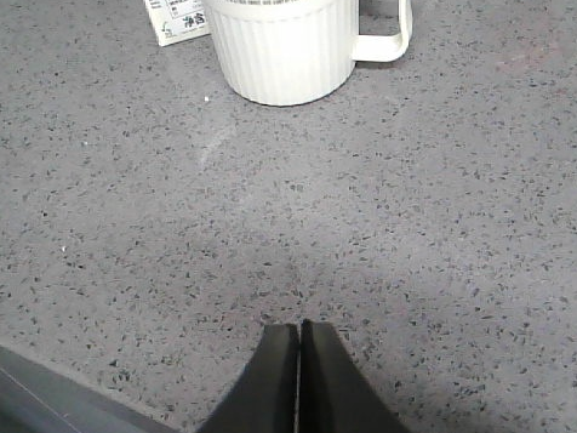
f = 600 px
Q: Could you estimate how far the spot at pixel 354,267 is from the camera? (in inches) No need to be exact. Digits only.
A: 10
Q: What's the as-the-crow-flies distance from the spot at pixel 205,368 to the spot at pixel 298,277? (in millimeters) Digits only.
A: 53
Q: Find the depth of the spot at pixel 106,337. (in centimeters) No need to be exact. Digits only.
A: 25
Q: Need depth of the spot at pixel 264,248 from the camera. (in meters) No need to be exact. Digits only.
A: 0.26
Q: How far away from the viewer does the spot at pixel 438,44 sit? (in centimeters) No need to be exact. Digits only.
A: 34
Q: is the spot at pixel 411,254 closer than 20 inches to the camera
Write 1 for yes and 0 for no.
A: 1
